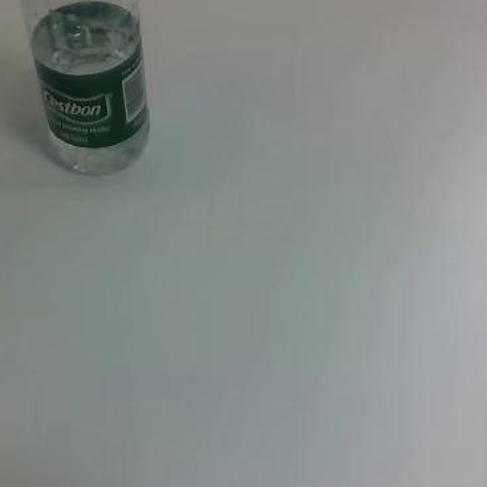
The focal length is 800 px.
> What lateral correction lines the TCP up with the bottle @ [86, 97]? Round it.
left by 0.05 m
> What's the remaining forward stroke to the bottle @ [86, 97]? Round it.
0.32 m
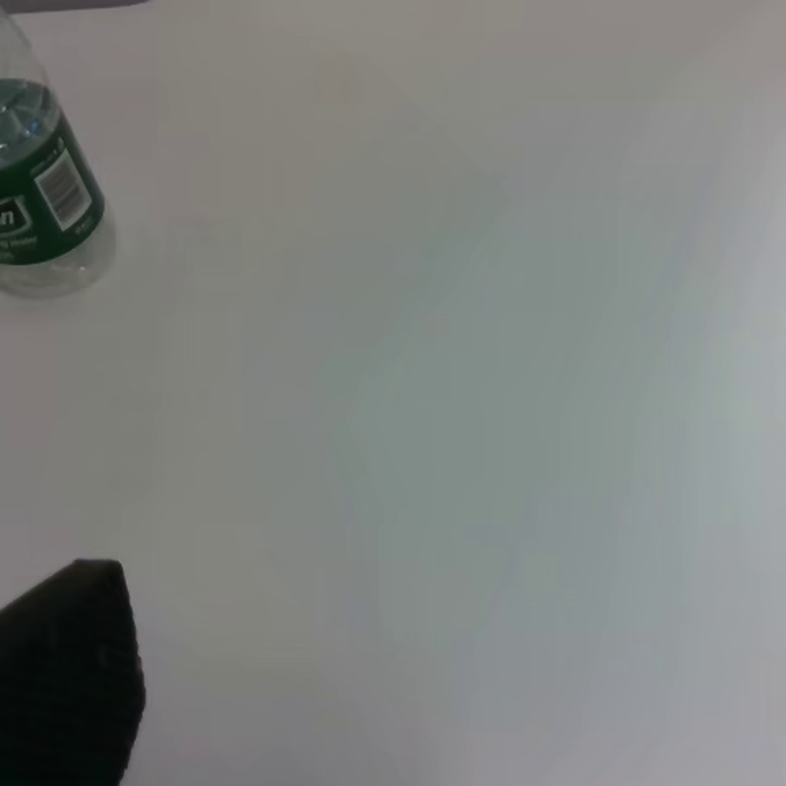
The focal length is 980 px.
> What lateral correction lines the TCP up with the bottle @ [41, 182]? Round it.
left by 0.19 m
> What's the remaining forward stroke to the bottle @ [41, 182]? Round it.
0.28 m
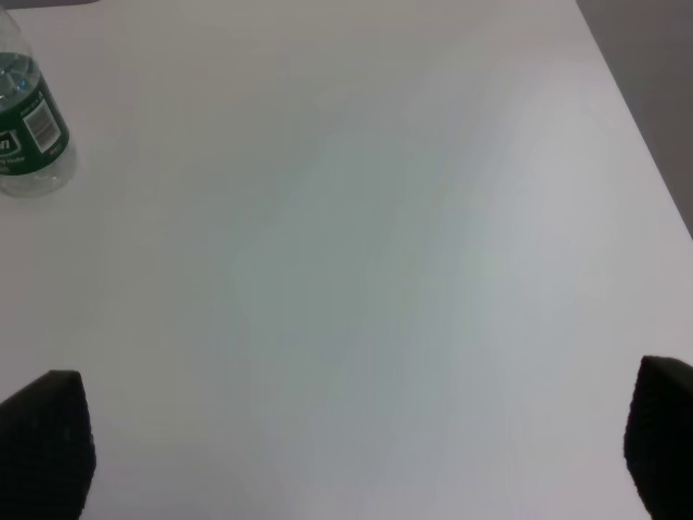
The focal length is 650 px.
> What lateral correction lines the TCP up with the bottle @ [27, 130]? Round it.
left by 0.19 m
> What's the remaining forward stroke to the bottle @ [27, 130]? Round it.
0.29 m
